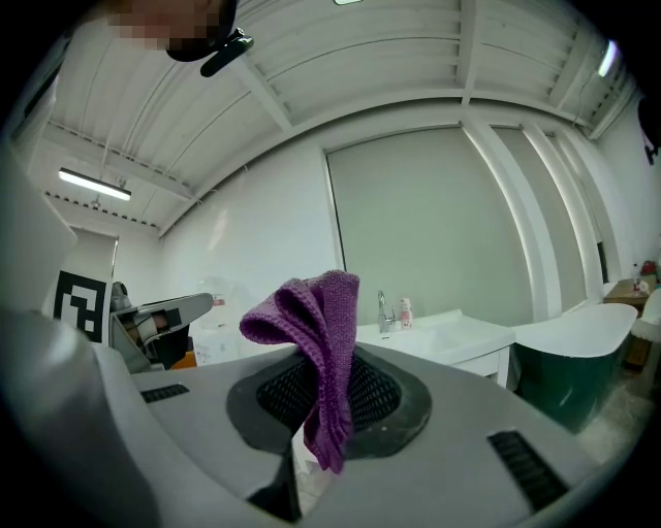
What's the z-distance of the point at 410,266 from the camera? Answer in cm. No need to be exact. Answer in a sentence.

The point at 410,266 has a depth from the camera of 111 centimetres.

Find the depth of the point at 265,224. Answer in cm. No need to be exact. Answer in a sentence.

The range from the camera to the point at 265,224 is 141 centimetres.

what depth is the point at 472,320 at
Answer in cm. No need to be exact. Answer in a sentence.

The depth of the point at 472,320 is 70 centimetres.

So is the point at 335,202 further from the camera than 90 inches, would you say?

No.

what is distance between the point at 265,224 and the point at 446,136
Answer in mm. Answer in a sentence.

The point at 265,224 and the point at 446,136 are 2088 millimetres apart.

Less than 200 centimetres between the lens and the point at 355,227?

Yes.

